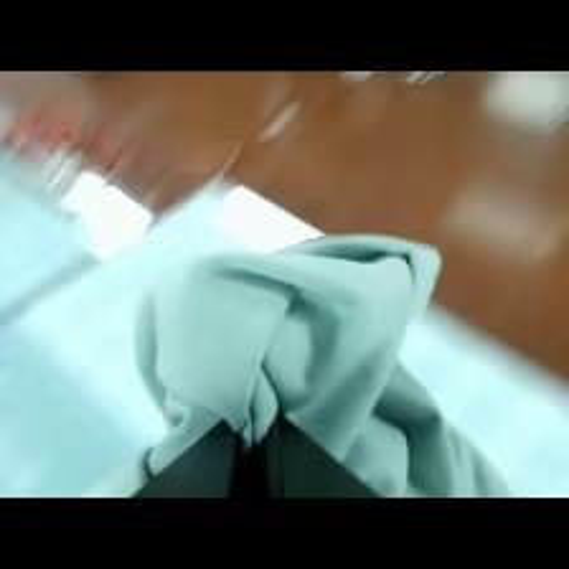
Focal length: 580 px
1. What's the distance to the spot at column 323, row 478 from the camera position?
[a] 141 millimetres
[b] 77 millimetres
a
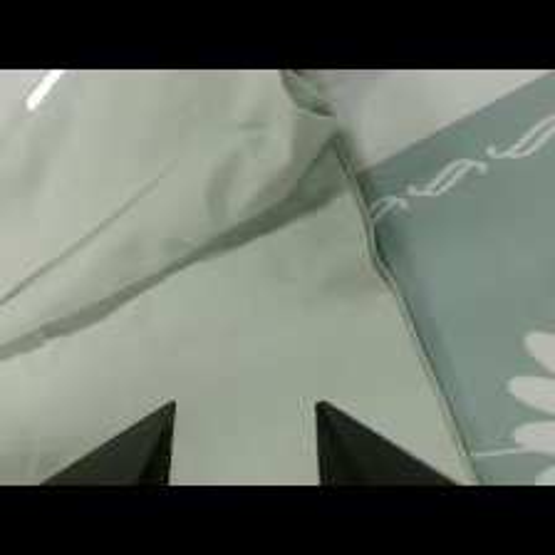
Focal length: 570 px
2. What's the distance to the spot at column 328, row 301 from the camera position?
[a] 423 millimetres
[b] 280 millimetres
b
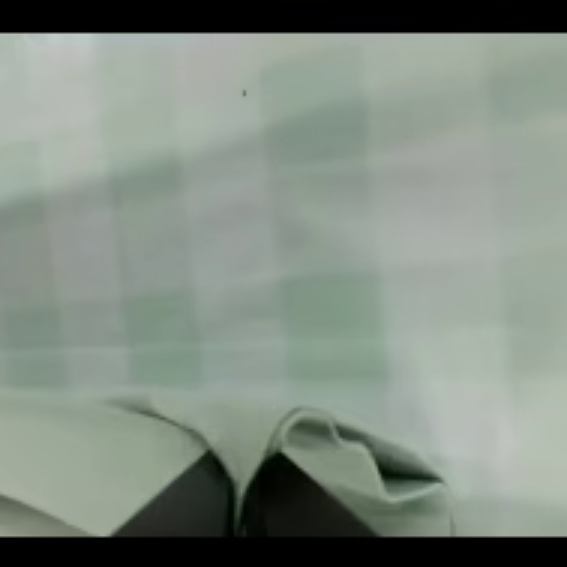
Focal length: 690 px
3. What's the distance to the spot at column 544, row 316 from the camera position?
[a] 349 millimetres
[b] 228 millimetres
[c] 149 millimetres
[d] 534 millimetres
b
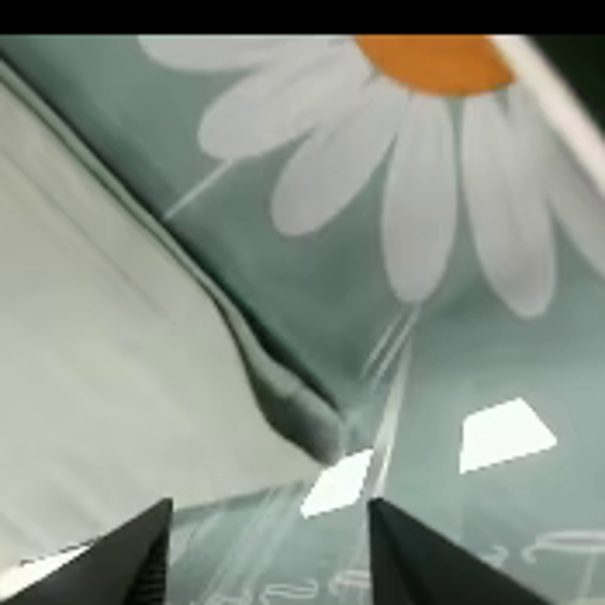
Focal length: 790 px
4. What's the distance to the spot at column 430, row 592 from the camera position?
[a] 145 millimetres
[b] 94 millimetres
a
